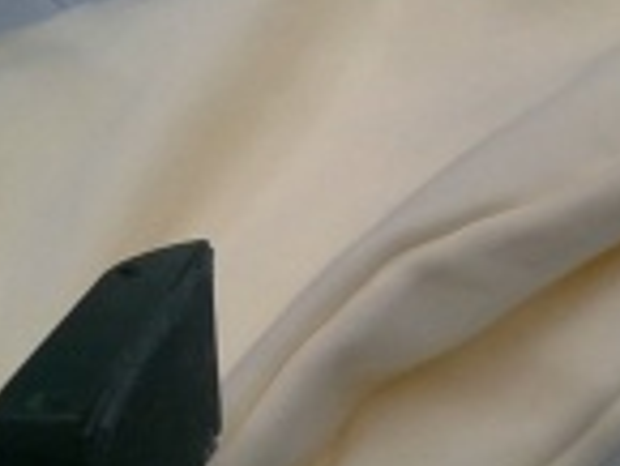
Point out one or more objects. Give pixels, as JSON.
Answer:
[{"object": "cloth", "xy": [361, 233]}]

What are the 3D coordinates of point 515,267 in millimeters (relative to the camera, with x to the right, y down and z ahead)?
(31, 5, 136)

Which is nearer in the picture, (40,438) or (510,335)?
(40,438)

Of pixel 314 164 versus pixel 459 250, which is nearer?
pixel 459 250

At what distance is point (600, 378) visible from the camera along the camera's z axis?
149 mm

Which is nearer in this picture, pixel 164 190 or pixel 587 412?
pixel 587 412

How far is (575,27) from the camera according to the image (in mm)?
189

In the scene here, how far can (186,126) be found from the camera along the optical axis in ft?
0.616

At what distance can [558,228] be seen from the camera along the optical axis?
0.135 meters

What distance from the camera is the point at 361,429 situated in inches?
6.11

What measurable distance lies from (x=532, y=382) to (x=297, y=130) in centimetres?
7.3

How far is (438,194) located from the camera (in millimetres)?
139

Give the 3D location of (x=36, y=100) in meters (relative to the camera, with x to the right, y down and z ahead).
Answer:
(-0.054, -0.027, 0.195)

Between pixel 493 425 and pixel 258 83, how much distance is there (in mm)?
88

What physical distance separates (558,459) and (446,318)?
3.2cm

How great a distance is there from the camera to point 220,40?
0.198 meters

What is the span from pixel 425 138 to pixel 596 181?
0.054 m

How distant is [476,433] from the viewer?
151 mm
